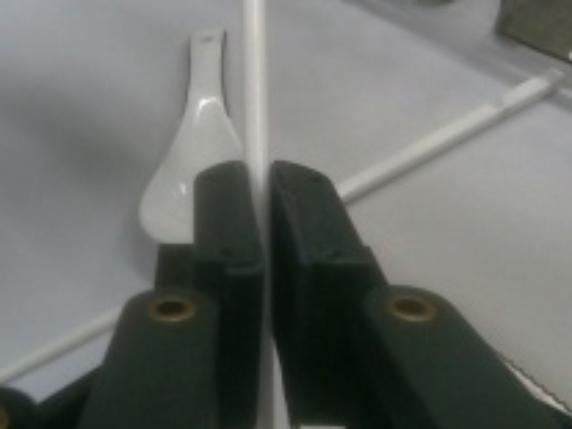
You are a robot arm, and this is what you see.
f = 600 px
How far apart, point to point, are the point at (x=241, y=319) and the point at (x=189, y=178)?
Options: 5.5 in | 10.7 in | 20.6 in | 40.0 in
5.5 in
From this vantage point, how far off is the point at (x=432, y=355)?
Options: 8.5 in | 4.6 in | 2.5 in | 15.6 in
2.5 in
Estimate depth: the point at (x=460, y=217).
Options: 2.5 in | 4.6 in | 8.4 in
8.4 in
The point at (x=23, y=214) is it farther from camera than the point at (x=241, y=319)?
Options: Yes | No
Yes
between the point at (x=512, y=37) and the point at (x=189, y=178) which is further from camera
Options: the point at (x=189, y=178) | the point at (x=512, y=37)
the point at (x=512, y=37)
